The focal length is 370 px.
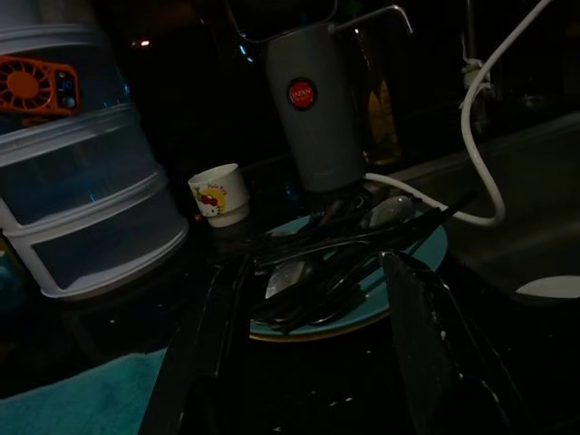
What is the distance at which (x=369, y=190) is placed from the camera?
636mm

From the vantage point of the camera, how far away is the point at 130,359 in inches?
13.25

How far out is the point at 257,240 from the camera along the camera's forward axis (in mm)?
386

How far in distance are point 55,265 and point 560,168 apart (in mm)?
830

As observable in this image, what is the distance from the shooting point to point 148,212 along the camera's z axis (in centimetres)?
53.1

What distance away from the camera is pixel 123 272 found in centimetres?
50.6

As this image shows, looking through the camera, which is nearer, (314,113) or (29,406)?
(29,406)

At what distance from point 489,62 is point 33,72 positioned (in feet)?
1.957

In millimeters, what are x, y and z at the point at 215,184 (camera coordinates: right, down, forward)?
(-119, -38, 567)

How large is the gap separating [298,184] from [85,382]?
1.495 ft

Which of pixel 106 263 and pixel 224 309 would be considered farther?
pixel 106 263

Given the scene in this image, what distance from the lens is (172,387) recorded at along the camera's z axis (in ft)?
0.210

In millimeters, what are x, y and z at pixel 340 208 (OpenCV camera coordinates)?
(53, -1, 427)

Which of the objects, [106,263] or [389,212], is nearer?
[389,212]

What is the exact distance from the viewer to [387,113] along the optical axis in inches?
25.25

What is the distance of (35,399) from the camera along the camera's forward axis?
32.7 cm

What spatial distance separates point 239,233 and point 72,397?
0.298 m

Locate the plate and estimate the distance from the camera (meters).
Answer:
(430,253), 0.310 meters
